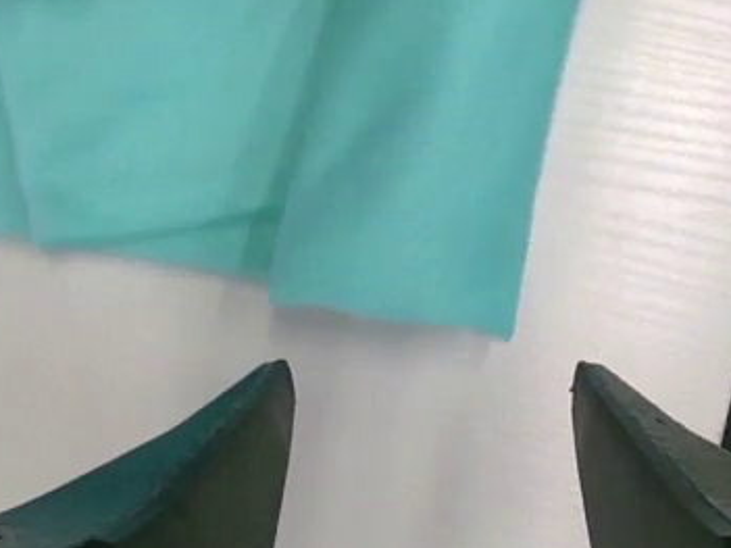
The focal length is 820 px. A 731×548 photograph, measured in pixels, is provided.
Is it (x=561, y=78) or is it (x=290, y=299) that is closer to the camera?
(x=290, y=299)

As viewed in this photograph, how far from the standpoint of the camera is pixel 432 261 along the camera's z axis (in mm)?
221

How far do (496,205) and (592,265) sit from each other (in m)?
0.06

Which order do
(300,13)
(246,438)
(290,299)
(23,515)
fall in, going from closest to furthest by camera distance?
1. (23,515)
2. (246,438)
3. (290,299)
4. (300,13)

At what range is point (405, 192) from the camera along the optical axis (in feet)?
0.73

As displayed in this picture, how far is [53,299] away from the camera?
264 mm

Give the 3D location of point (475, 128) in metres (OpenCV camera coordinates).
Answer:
(0.030, -0.040, 0.226)

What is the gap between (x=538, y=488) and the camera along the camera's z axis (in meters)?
0.27

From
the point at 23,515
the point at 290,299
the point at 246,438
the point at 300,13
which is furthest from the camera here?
the point at 300,13

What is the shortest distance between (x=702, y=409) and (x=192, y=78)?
0.20 m

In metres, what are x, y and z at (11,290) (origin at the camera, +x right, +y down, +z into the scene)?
(-0.111, 0.005, 0.264)

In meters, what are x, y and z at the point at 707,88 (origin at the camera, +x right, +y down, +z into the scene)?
(0.114, -0.062, 0.265)

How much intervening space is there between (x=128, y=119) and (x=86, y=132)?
1.3 centimetres

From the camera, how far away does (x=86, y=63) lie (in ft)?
0.85

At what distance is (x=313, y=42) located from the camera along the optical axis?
259 millimetres

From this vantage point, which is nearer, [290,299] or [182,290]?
[290,299]

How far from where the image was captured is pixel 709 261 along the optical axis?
0.27 meters

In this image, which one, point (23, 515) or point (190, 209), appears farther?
point (190, 209)

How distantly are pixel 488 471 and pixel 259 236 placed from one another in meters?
0.11

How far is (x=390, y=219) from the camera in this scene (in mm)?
222

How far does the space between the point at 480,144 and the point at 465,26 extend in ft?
0.11

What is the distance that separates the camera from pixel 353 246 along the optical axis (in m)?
0.22

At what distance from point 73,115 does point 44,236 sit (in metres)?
0.04
